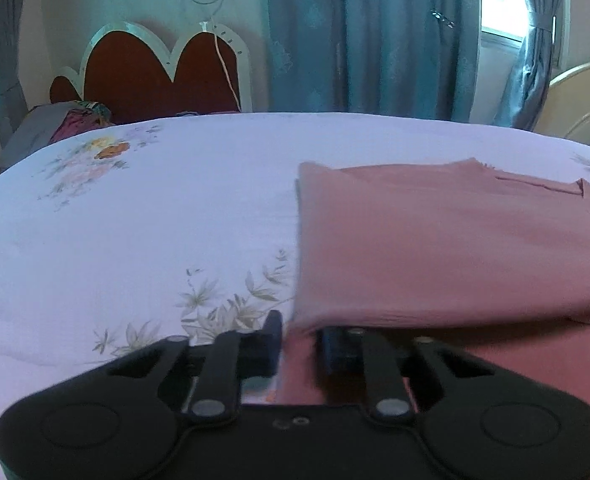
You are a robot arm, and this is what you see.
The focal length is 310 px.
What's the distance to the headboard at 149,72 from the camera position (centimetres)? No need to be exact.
approximately 123 centimetres
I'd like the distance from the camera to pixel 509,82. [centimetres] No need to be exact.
approximately 99 centimetres
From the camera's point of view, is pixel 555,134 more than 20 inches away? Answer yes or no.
yes
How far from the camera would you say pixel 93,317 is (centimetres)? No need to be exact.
approximately 16 centimetres
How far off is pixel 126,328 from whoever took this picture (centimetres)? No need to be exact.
approximately 16 centimetres
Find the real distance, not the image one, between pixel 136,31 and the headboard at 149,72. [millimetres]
approximately 238 millimetres
